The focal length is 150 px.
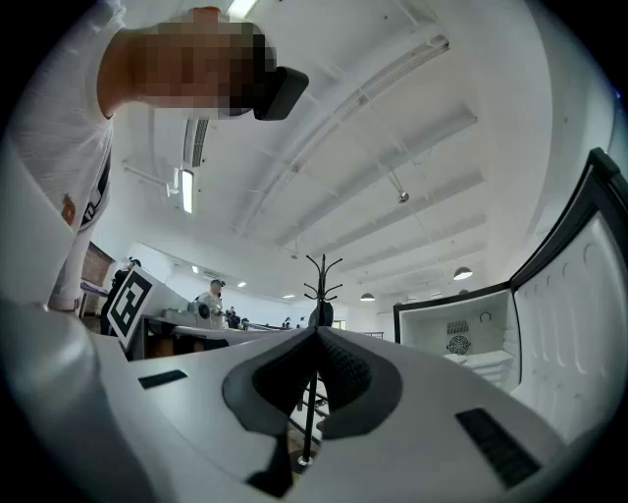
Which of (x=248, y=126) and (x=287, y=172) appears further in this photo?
(x=287, y=172)

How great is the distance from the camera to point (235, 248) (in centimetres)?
515.8

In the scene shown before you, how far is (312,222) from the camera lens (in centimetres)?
422.4

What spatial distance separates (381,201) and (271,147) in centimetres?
285.5

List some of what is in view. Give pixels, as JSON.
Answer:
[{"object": "open fridge", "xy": [470, 339]}, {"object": "coat stand", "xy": [319, 280]}]

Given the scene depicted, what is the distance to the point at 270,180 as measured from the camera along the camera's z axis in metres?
3.11

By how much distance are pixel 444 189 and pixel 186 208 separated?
257.46 inches

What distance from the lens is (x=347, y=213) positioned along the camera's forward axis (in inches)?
157.83

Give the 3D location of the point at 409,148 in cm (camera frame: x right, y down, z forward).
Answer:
(185.2, -200.6, 227.3)

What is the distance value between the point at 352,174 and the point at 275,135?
1.78m

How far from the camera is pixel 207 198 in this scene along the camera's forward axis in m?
3.56

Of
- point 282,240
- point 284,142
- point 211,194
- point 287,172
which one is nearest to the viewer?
point 284,142

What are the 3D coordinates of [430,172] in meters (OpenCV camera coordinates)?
(2.537, -1.736, 2.554)

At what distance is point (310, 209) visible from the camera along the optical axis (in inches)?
157.49

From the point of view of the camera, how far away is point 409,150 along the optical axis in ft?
7.48

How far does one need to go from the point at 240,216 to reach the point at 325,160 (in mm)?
3000

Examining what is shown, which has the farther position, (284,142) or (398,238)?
(398,238)

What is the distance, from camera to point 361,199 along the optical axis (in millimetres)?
3552
